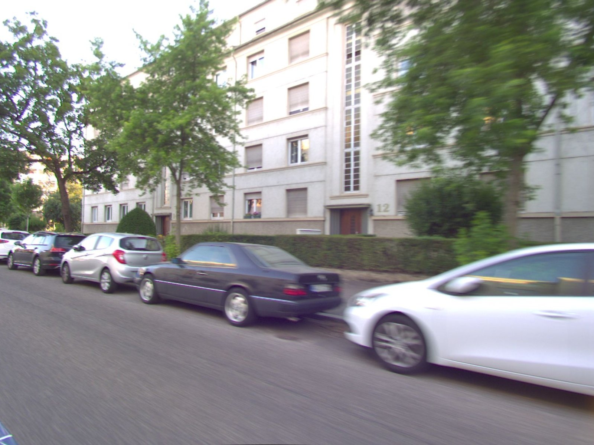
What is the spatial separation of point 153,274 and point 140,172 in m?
9.70

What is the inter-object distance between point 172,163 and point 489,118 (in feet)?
35.8

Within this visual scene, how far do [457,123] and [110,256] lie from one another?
784cm

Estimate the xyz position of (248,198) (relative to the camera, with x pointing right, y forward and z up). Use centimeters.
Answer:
(-326, 2437, 154)

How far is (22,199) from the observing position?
27.6 m

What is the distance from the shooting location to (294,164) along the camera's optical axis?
72.9ft

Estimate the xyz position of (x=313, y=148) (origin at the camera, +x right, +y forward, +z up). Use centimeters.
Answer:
(92, 2107, 405)

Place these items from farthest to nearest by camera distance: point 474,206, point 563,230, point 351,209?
point 351,209
point 563,230
point 474,206

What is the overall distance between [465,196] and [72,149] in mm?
20378

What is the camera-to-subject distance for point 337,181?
20348 millimetres

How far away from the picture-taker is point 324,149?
2069 cm

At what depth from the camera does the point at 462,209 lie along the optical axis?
37.1 ft

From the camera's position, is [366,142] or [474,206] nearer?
[474,206]

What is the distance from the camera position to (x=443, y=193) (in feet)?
38.4

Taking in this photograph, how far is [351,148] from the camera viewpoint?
2018 cm

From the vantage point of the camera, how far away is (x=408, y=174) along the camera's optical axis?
58.5 feet

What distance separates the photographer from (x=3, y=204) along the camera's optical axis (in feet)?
108

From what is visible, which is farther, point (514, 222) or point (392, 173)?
point (392, 173)

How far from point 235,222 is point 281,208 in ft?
13.2

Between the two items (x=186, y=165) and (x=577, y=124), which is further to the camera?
(x=186, y=165)

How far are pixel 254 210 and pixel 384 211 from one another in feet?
29.4

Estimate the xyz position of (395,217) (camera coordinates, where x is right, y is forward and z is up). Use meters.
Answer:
(4.66, 18.06, 0.26)

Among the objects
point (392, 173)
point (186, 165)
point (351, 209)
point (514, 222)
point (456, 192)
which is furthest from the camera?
point (351, 209)
